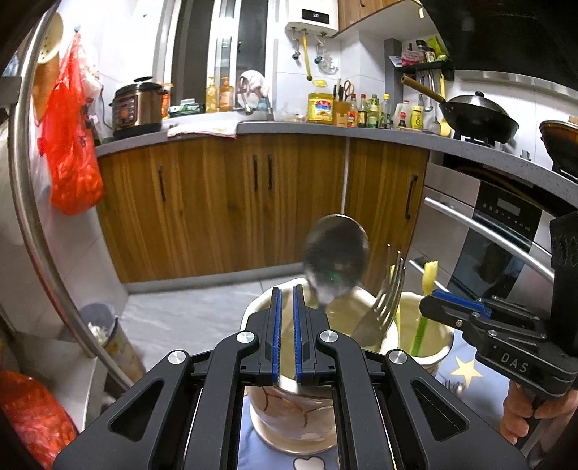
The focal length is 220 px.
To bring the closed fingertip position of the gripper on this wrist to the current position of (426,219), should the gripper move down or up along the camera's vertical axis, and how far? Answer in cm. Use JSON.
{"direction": "up", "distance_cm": 9.5}

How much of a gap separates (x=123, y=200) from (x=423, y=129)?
1.60m

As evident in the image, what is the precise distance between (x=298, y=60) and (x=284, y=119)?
49.5cm

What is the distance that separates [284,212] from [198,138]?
0.51 m

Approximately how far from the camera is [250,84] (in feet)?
3.21

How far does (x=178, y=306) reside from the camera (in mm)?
962

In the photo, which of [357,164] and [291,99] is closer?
[357,164]

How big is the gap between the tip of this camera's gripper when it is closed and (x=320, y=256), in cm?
3.1

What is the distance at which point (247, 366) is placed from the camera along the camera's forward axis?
68mm

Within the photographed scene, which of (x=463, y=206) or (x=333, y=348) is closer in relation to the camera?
(x=333, y=348)

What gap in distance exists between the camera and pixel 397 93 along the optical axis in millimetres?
1098

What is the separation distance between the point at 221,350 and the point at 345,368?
4.3 cm

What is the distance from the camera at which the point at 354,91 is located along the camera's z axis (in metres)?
1.13

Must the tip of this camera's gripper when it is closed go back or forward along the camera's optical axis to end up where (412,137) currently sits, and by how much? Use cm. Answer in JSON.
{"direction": "forward", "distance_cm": 42.8}

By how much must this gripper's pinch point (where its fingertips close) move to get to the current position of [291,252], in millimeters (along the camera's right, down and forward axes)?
(9, 34, 1012)

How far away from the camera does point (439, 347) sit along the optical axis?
0.446ft

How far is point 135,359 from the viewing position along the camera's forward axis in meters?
0.56

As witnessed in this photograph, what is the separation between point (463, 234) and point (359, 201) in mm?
531

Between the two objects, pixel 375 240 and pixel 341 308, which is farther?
pixel 375 240

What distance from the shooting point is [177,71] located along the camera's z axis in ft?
3.49

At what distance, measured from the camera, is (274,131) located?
82.2cm

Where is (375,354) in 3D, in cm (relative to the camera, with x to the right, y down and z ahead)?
(3.2, 4.3, 7.1)

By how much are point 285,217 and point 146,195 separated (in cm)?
64.2

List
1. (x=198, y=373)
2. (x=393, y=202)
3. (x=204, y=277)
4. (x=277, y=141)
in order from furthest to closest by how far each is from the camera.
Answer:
(x=204, y=277) > (x=277, y=141) > (x=393, y=202) > (x=198, y=373)

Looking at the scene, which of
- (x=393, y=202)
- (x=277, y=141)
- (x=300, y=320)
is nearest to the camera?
(x=300, y=320)

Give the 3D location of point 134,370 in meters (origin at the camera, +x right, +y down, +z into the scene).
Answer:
(-0.534, 0.454, 0.528)

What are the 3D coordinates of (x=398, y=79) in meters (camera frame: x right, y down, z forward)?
(0.717, -1.047, 1.054)
